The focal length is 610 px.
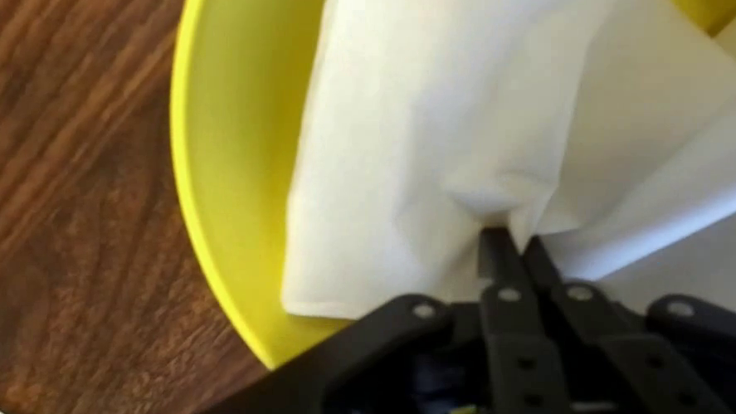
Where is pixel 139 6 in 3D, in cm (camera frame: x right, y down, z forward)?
(-6.8, -6.0, 18.4)

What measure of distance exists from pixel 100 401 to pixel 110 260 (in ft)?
0.202

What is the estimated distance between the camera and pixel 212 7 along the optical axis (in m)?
0.123

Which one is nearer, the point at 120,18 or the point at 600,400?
the point at 600,400

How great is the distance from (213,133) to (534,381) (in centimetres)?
8.7

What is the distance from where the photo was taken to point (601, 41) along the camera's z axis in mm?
154

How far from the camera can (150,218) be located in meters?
0.210

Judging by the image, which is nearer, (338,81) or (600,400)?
(600,400)

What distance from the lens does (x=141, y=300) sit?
222 mm

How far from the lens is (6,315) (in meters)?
0.225

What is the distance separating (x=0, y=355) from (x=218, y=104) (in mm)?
160

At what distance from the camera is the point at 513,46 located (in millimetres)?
151

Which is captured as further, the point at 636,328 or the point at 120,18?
the point at 120,18

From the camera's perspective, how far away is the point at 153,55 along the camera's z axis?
190mm

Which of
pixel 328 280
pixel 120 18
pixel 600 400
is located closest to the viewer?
pixel 600 400

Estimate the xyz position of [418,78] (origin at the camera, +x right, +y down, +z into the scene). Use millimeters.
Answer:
(13, -32, 150)

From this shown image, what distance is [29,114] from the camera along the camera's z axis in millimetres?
198

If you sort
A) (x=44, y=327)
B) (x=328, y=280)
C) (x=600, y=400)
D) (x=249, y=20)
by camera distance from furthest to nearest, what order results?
(x=44, y=327) → (x=328, y=280) → (x=249, y=20) → (x=600, y=400)

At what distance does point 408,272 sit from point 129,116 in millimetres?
104

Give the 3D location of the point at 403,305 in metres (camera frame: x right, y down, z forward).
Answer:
(0.007, 0.019, 0.120)

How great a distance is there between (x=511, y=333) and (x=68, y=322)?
18.0cm

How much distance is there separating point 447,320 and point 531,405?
3.5 centimetres

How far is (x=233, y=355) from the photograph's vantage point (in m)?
0.229
